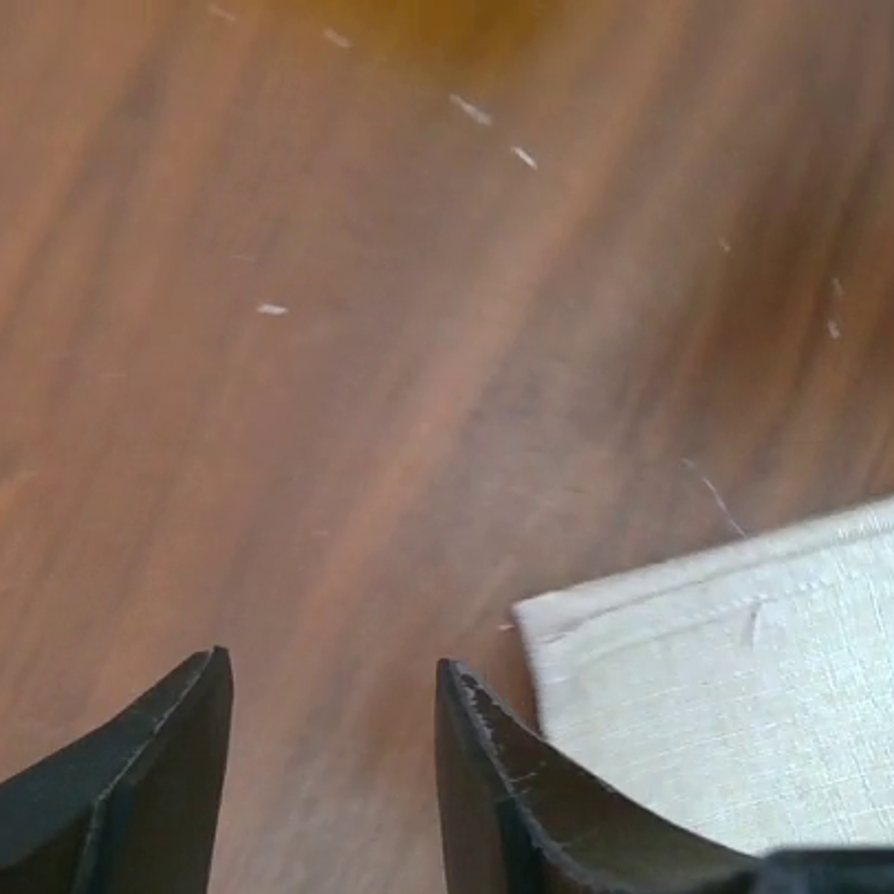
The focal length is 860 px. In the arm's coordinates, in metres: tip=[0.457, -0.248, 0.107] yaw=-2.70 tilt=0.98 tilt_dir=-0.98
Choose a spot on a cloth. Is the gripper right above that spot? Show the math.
Cloth: at (844, 677)
Going straight down, the gripper lands at: (414, 663)
Error right in the image ≈ 0.111 m
Error up in the image ≈ -0.003 m
Image right, in the arm's axes = (cos(yaw), sin(yaw)) = (cos(-2.70), sin(-2.70)) = (-0.904, -0.427)
Image up, in the arm's axes = (-sin(yaw), cos(yaw)) = (0.427, -0.904)
Move = error right · image right + error up · image up = 0.111 · (-0.904, -0.427) + (-0.003) · (0.427, -0.904) = (-0.102, -0.045) m
Target = tip + move = (0.457, -0.248) + (-0.102, -0.045) = (0.355, -0.293) m
Distance to move = √((-0.102)² + (-0.045)²) = 0.111 m
Lined up (within 0.02 m)? 0.111 ≥ 0.02, so no
